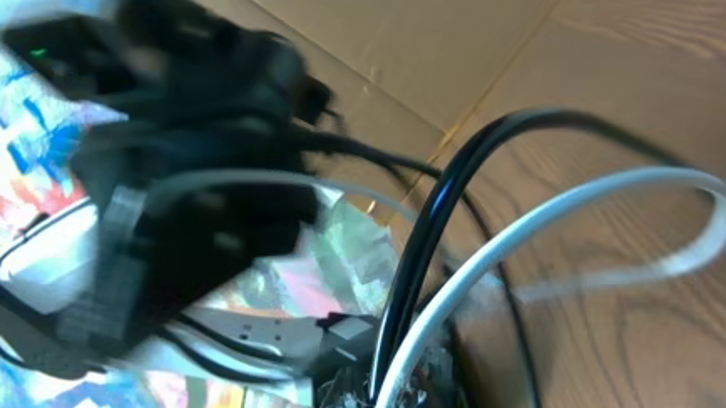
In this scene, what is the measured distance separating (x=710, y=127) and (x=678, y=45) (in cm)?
13.8

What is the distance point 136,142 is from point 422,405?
173 millimetres

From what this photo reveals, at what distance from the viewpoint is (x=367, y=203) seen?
102.8 centimetres

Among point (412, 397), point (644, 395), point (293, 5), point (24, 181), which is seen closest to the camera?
point (412, 397)

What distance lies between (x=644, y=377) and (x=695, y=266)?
0.291ft

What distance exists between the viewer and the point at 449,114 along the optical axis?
945 millimetres

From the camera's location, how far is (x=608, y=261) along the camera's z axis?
47.0 cm

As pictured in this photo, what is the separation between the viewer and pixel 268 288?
107.5 centimetres

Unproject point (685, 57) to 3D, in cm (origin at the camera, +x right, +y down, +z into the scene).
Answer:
(31.6, -14.4, 52.7)

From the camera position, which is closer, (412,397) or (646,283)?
(412,397)

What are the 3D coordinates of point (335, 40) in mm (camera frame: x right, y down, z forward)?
(-44, -264, 880)

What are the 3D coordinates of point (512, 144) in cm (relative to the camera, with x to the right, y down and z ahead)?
(20.8, -8.2, 75.2)

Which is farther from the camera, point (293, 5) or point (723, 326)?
point (293, 5)

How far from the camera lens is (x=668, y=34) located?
572 millimetres

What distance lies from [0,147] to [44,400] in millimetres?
552

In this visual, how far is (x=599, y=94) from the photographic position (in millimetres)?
627

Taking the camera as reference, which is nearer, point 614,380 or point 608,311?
point 614,380

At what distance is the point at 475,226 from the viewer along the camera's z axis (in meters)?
0.716

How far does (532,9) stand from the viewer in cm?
87.6

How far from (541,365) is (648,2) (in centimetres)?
45.4

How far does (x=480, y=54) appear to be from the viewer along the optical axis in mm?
903

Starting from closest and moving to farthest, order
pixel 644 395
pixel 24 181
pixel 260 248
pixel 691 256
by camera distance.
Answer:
pixel 260 248 < pixel 644 395 < pixel 691 256 < pixel 24 181
